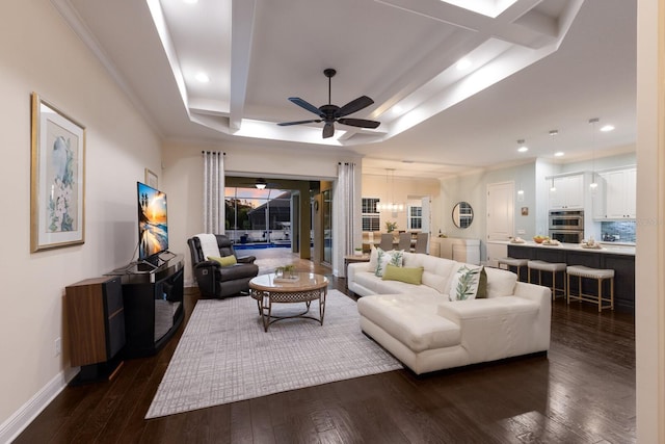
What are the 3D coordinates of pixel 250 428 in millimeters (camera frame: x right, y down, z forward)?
(-506, 1282, 1833)

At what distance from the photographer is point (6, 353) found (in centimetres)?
171

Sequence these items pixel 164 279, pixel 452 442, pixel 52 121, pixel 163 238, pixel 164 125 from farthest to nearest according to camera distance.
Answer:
pixel 164 125 > pixel 163 238 > pixel 164 279 > pixel 52 121 > pixel 452 442

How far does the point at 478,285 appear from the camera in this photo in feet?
9.47

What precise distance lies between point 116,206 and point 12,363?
6.55 feet

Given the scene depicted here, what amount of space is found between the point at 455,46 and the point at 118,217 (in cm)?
411

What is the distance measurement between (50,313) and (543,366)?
3970mm

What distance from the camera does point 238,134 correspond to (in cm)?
544

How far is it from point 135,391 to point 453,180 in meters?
9.53

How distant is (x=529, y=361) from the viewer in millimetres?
2715

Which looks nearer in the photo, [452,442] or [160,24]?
[452,442]

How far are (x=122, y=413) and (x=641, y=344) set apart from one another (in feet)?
9.13

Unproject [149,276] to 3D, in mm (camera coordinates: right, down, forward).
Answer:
(-1734, 511, 2795)

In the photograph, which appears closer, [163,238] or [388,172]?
[163,238]

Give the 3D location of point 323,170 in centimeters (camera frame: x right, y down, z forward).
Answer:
(-20, -117, 667)

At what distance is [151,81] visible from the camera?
3412 millimetres

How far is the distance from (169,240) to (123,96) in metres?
2.87

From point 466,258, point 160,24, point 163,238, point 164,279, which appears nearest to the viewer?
point 160,24

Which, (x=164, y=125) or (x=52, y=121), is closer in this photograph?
(x=52, y=121)

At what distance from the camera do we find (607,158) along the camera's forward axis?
643 centimetres

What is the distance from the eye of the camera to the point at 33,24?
1.92m

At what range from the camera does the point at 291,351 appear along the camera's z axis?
2.87m

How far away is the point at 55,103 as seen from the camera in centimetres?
217
